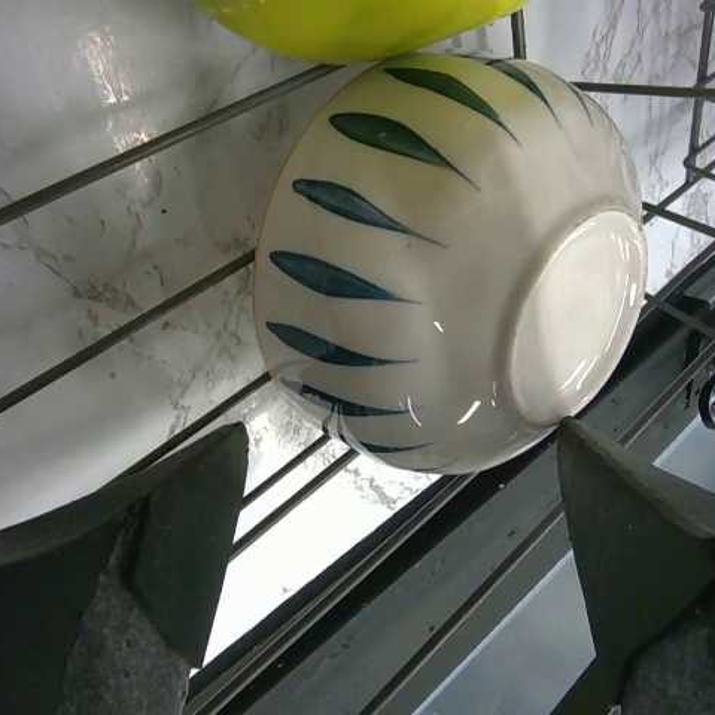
The tilted white bowl at column 428, row 253 measures 9.5 cm across.
Relative to the camera, the tilted white bowl at column 428, row 253 sits at a depth of 11.2 cm.
